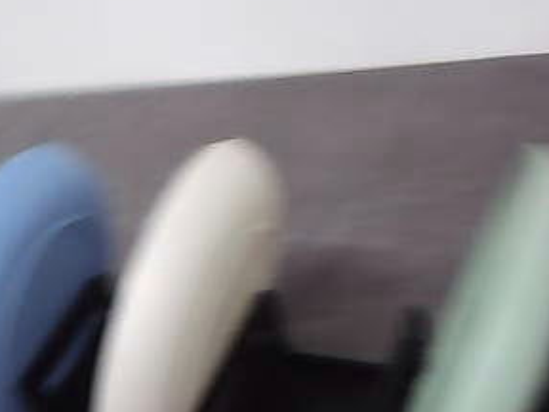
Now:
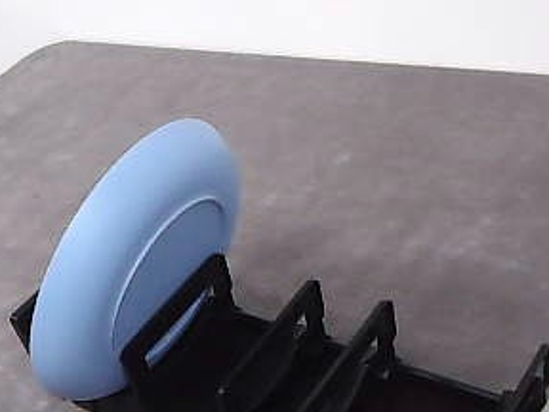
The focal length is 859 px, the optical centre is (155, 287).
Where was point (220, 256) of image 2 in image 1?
[101, 276]
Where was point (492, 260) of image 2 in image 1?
[358, 241]
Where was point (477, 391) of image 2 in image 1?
[361, 364]
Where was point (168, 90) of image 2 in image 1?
[37, 131]
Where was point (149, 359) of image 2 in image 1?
[47, 388]
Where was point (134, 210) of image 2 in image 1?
[5, 240]
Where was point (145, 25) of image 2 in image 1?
[6, 72]
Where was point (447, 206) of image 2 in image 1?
[311, 199]
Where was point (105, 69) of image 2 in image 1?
out of view
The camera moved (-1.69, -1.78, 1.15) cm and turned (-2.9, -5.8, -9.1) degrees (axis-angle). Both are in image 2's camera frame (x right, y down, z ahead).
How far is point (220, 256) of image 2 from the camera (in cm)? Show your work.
In image 1: (101, 276)
Lens distortion: small
Without the rotation = (101, 276) rotated by (2.9, 5.8, 9.1) degrees = (194, 231)
Parallax in x = 194 - 220 = -26 px
Pixels from centre = 194 - 155 = 39 px
Depth = (focal length * move right - pixels from centre * move ahead) / parallax = (859 * (-1.69) - 39 * 1.15) / (-26) = (-1451.71 - 44.85) / (-26) = -1496.56 / (-26) = 57.6 cm
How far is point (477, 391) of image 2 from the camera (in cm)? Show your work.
In image 1: (361, 364)
Lens distortion: small
Without the rotation = (361, 364) rotated by (2.9, 5.8, 9.1) degrees = (442, 361)
Parallax in x = 442 - 477 = -35 px
Pixels from centre = 442 - 155 = 287 px
Depth = (focal length * move right - pixels from centre * move ahead) / parallax = (859 * (-1.69) - 287 * 1.15) / (-35) = (-1451.71 - 330.05) / (-35) = -1781.76 / (-35) = 50.9 cm
